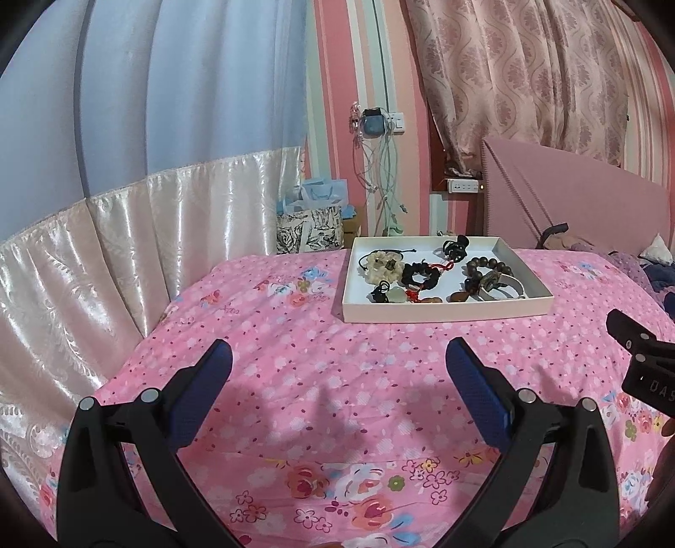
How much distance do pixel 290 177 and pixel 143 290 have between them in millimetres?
907

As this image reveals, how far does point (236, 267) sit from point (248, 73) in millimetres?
478

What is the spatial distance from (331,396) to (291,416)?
0.154 ft

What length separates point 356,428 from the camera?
210 millimetres

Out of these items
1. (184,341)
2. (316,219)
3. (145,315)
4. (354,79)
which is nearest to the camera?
(184,341)

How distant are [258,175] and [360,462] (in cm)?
61.2

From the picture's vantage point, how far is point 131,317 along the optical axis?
326mm

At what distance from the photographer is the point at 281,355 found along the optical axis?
0.988 feet

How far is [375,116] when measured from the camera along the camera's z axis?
0.943m

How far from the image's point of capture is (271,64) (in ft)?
1.652

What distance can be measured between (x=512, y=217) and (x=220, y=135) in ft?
3.647

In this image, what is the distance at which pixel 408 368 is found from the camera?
10.73 inches

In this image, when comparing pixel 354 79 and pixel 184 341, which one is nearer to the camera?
pixel 184 341

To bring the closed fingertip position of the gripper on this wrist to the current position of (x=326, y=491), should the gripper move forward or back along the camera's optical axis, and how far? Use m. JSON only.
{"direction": "forward", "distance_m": 0.023}

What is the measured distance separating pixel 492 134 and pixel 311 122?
0.808 meters

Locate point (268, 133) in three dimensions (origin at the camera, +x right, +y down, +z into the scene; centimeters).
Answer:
(-17.2, -34.2, 57.9)

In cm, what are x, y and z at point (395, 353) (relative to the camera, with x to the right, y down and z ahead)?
(7.0, 10.1, 29.6)

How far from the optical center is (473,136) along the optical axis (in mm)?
935

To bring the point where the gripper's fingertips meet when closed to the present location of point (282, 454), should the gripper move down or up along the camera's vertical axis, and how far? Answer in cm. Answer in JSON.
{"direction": "down", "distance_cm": 13.1}

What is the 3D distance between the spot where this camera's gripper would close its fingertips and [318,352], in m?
0.191

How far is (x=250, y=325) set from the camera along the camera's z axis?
34.3cm

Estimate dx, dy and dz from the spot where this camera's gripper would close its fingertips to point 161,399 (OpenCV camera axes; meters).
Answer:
(-0.053, 0.005, -0.072)

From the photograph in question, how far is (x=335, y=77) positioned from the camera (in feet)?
2.970

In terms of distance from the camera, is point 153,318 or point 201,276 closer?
point 153,318

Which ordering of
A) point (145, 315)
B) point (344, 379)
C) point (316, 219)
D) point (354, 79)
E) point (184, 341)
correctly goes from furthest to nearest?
point (354, 79)
point (316, 219)
point (145, 315)
point (184, 341)
point (344, 379)

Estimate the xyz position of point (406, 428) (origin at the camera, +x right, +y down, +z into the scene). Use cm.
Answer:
(6.5, 14.8, 20.4)

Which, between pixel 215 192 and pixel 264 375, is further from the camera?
pixel 215 192
